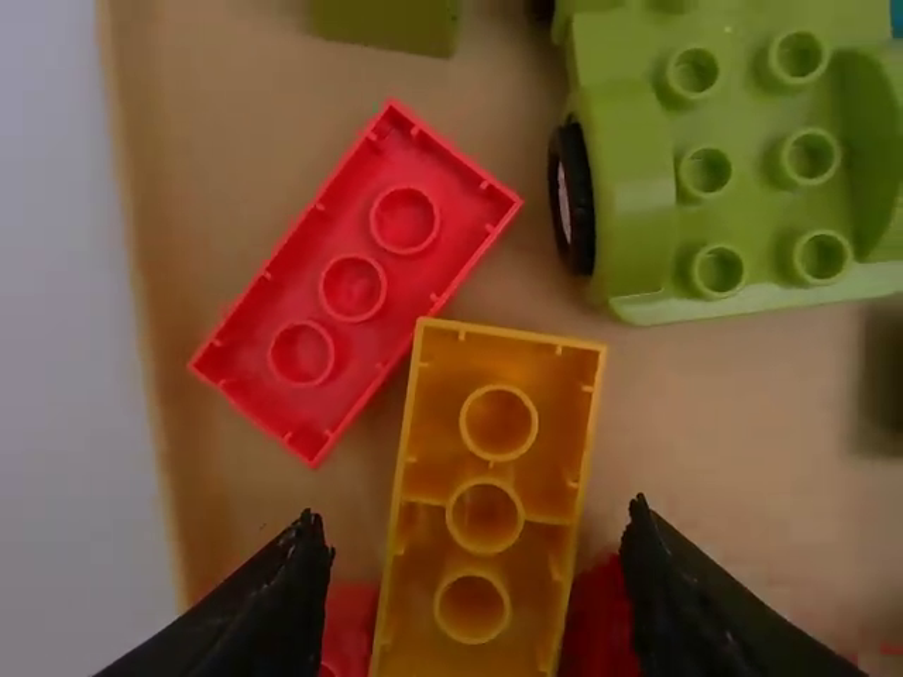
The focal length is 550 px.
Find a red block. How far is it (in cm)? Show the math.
Position in the image: (405, 217)
Edge pixels: (249, 416), (456, 151)
Apparent size = √((456 - 249)² + (416 - 151)²) = 336 px
Physical size ≈ 6.3 cm
Depth = focal length × physical size / apparent size = 550 × 6.3 / 336 = 10.3 cm
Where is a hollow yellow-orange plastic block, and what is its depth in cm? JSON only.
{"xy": [500, 409], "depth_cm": 9.5}
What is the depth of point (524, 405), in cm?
9.2
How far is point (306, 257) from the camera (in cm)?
10.6
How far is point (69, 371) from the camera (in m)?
0.125
